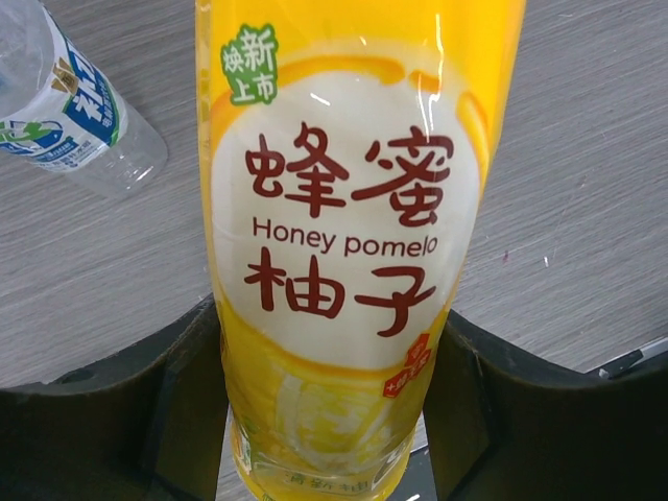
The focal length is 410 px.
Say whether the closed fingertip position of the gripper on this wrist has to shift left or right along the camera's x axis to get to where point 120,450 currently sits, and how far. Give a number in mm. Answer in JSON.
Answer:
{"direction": "left", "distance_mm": 31}

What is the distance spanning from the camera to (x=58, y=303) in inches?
12.41

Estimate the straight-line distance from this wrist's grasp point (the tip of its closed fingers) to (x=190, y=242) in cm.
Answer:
21.1

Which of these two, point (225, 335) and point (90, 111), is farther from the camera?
point (90, 111)

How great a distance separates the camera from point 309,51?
66 millimetres

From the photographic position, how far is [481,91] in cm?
7.1

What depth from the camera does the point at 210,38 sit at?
2.79 inches

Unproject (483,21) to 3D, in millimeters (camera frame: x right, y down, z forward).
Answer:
(24, -38, 67)

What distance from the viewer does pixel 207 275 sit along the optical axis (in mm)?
324

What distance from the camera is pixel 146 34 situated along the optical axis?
341 mm

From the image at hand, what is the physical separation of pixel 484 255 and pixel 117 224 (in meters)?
0.299

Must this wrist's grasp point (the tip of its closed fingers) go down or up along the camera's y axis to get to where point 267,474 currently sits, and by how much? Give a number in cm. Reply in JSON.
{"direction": "down", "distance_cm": 4.6}

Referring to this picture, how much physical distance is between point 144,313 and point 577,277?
35.5cm

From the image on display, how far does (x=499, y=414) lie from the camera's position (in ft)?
0.236

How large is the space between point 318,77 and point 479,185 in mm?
37

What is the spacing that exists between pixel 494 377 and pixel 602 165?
0.360m

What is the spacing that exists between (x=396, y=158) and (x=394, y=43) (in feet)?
0.059

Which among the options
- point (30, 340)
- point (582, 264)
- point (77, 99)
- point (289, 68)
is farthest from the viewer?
point (582, 264)

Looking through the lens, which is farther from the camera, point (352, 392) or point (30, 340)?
point (30, 340)

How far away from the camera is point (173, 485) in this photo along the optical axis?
0.285ft

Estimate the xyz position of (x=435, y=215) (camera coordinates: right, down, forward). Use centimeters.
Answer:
(1.9, -0.7, 7.6)

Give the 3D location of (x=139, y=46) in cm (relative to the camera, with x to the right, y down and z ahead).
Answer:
(-16.4, -17.3, 34.0)

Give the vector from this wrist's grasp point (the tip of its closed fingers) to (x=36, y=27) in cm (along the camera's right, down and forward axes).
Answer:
(-12.8, -11.7, 3.0)

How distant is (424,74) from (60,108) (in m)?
0.205

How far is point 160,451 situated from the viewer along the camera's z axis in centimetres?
8.0

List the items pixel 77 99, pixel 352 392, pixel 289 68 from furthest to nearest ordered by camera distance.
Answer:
pixel 77 99
pixel 352 392
pixel 289 68

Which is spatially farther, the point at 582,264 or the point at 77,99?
the point at 582,264
